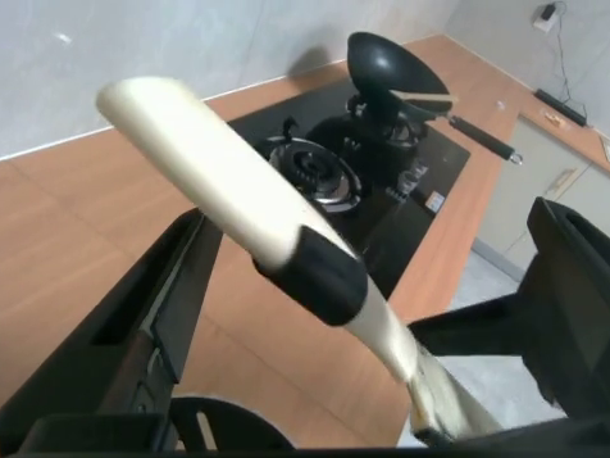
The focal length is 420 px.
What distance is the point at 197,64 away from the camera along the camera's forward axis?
0.605m

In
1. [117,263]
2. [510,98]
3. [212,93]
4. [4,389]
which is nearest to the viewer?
[4,389]

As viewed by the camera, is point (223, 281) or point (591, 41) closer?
point (223, 281)

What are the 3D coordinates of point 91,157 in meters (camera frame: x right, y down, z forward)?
(-0.244, -0.083, 0.508)

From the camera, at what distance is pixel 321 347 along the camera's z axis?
459mm

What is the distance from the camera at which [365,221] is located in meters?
0.628

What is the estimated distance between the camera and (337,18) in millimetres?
838

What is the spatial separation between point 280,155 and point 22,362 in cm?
39.0

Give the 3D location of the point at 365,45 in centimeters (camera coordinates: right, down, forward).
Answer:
(11.7, -34.9, 79.0)

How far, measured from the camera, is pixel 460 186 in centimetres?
82.0

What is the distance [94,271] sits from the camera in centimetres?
41.7

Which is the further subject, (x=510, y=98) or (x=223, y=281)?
(x=510, y=98)

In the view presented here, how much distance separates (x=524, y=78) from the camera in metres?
1.589

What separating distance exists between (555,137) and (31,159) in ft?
4.733

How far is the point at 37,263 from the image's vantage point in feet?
1.320

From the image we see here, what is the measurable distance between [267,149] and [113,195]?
0.233m

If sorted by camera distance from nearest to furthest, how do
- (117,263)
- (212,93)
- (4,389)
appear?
(4,389) → (117,263) → (212,93)

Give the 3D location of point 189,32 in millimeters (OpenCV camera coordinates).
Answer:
(-146, -251, 552)

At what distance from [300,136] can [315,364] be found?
1.281ft

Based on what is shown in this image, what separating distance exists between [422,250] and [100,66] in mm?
482

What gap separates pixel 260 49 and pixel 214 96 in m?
0.111

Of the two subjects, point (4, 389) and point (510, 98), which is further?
point (510, 98)

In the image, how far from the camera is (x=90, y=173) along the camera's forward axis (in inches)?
19.30
